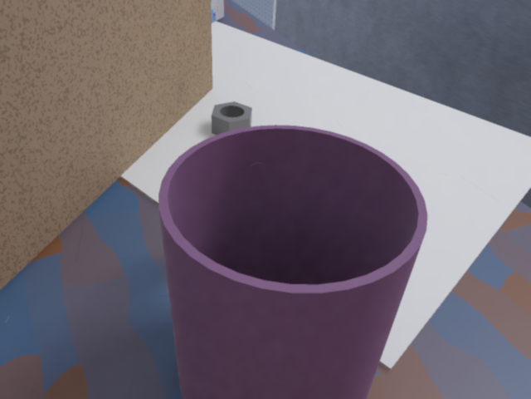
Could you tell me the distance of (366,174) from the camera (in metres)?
0.190

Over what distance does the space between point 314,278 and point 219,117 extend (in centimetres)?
18.5

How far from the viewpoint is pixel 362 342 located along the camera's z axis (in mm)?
149

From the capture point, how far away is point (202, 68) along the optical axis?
16.77 inches

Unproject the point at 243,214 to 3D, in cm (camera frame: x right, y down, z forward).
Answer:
(-1.0, 0.7, 21.7)

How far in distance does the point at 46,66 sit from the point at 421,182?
0.860 ft

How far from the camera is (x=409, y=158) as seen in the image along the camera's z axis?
1.238 ft

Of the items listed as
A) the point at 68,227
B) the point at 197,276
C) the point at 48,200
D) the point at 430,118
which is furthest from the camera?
the point at 430,118

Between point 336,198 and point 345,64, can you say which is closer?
point 336,198

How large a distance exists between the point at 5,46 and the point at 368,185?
17.8cm

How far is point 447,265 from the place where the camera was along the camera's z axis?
0.284m

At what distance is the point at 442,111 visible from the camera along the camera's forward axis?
0.446 meters

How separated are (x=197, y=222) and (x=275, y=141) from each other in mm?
48

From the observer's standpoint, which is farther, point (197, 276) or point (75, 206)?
point (75, 206)

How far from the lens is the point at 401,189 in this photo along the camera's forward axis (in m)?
0.172

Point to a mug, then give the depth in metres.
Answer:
(289, 235), 0.230 metres

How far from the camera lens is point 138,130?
34.6 cm

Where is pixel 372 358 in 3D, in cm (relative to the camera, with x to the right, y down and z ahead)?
(3.8, 5.7, 16.6)
